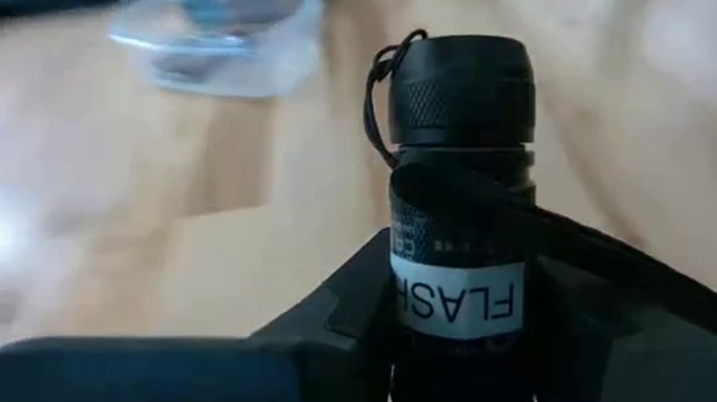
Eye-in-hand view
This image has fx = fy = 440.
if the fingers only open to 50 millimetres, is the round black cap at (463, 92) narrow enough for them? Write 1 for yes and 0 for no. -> 1
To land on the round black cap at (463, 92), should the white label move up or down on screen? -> up
